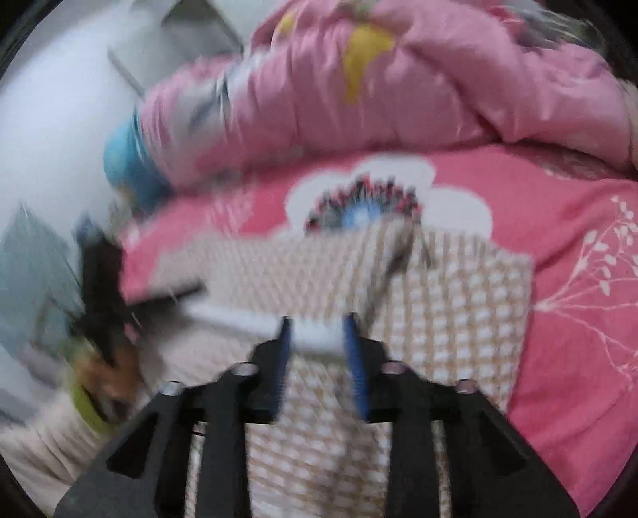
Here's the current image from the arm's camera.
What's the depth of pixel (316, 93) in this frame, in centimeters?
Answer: 27.9cm from the camera.
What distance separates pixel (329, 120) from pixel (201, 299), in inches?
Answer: The distance is about 11.4in.
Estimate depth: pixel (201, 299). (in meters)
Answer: Pixel (201, 299) sits about 0.238m away.
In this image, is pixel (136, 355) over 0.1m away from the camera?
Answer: yes
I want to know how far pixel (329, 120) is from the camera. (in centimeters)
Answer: That's 30.8cm.
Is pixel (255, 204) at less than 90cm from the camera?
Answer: yes
